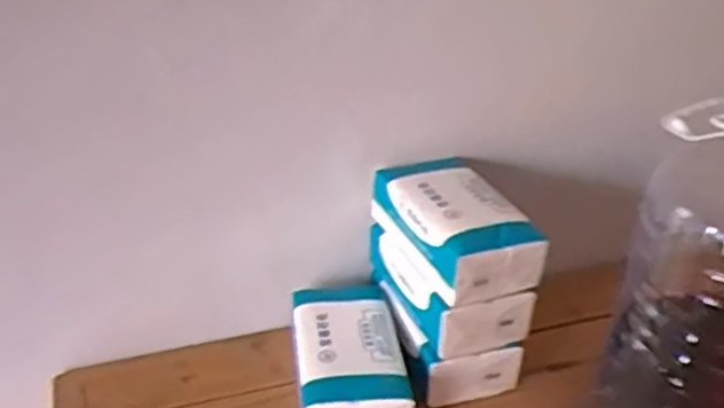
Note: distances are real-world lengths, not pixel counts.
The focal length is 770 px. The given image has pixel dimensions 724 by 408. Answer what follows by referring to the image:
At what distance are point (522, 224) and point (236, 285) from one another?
35.4 centimetres

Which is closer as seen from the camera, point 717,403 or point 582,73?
point 717,403

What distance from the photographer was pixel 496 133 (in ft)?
3.371

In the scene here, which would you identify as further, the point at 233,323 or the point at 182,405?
the point at 233,323

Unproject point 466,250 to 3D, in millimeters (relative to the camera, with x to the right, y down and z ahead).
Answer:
(85, 38, 626)

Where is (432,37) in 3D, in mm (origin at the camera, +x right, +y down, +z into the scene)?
(77, -183, 847)

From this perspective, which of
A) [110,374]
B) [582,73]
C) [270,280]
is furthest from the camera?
[582,73]

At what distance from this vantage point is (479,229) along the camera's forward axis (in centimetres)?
64.4

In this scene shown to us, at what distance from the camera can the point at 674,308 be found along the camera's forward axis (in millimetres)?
603

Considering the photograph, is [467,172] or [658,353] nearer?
[658,353]

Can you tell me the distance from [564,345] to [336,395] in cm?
27.7

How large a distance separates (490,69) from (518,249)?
353 millimetres

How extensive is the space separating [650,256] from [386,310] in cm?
25.1

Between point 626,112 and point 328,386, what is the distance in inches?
26.54

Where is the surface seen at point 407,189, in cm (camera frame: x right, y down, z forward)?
(4.2, -1.3, 71.2)

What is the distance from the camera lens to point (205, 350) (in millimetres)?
771

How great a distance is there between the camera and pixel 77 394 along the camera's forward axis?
719 millimetres

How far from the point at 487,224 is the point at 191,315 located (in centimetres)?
37.7

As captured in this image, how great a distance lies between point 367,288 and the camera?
76.9 centimetres

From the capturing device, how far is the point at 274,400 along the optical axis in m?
0.712

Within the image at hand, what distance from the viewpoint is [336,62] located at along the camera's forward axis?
0.781 meters

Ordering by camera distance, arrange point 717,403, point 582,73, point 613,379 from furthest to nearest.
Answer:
point 582,73 → point 613,379 → point 717,403

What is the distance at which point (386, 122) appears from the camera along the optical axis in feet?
2.929
